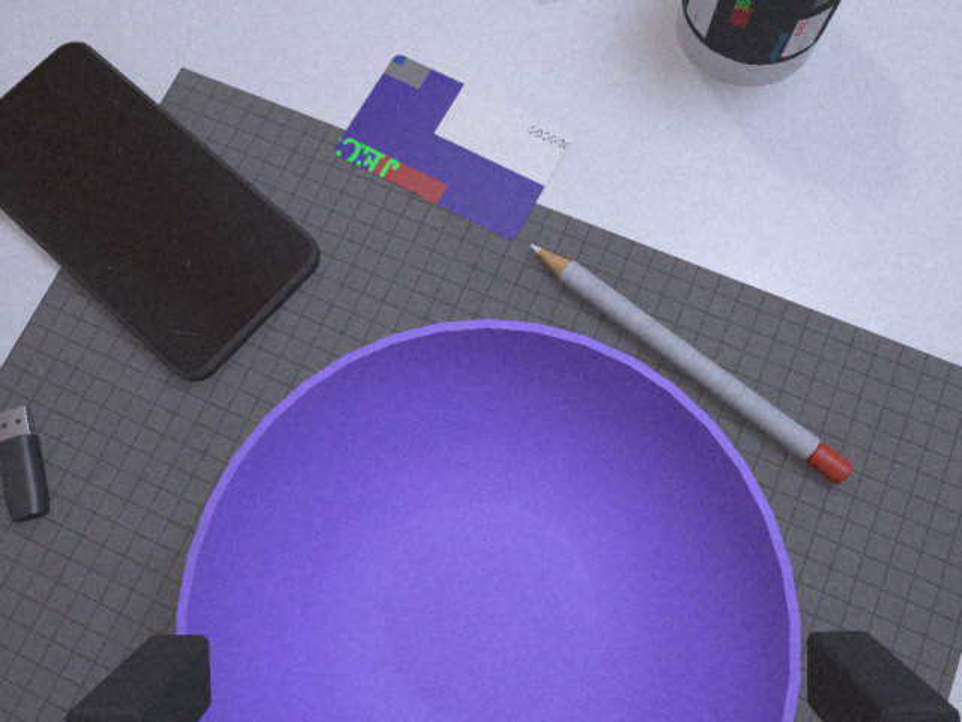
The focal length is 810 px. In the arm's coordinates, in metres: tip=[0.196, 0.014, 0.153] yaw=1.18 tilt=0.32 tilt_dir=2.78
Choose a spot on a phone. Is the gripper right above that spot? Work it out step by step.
Phone: at (145, 212)
Going straight down, the gripper lands at: (510, 619)
Error right in the image: about -0.145 m
Error up in the image: about 0.158 m
Image right, in the arm's axes = (cos(yaw), sin(yaw)) = (cos(1.18), sin(1.18)) = (0.381, 0.925)
Image up, in the arm's axes = (-sin(yaw), cos(yaw)) = (-0.925, 0.381)
Move = error right * image right + error up * image up = -0.145 * (0.381, 0.925) + 0.158 * (-0.925, 0.381) = (-0.201, -0.074) m
Target = tip + move = (0.196, 0.014) + (-0.201, -0.074) = (-0.005, -0.060) m
Distance to move = sqrt((-0.201)^2 + (-0.074)^2) = 0.214 m
Lined up (within 0.02 m)? 0.214 >= 0.02, so no
